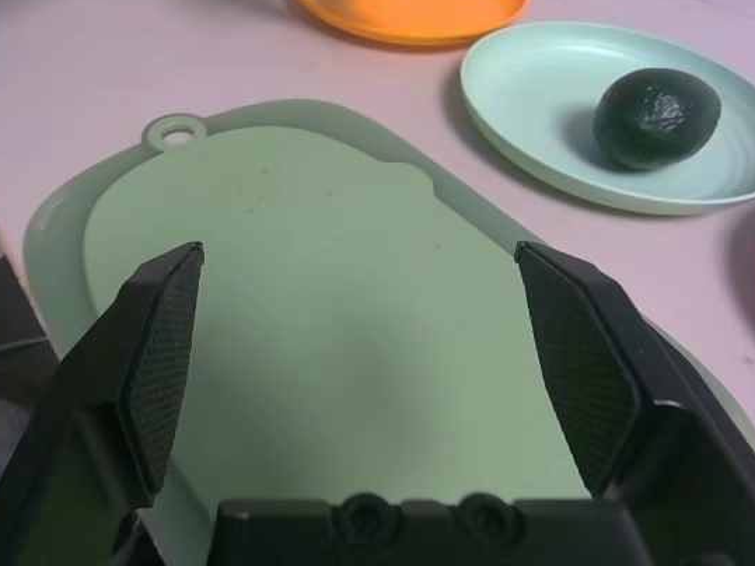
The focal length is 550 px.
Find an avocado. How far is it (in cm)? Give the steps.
Position in the image: (659, 114)
Opposite edges: (657, 69), (657, 167)
Size in pixels = 167 - 69 = 98 px
True size ≈ 5.2 cm
Distance = focal length × true size / size in pixels = 550 × 5.2 / 98 = 29.2 cm
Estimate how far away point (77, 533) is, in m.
0.07
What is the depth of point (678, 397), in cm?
7.6
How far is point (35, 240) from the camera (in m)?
0.28
